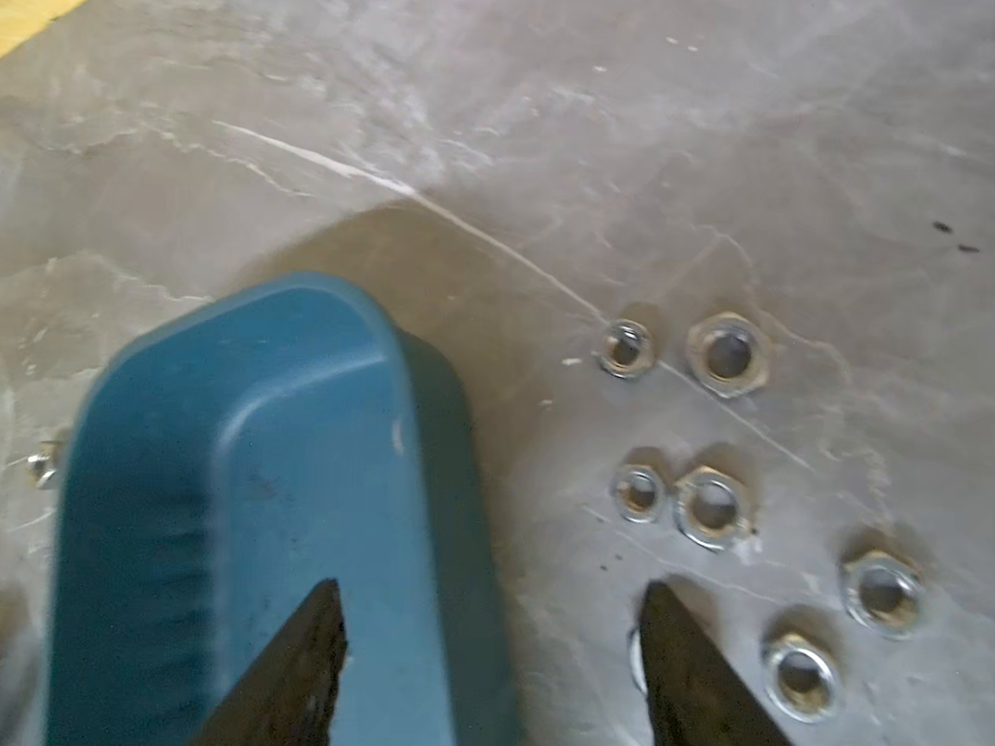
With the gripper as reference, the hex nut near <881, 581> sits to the right.
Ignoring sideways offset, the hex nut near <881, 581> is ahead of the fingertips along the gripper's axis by 4.0 centimeters.
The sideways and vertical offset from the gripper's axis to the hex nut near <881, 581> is 11.3 centimeters to the right and 4.4 centimeters down.
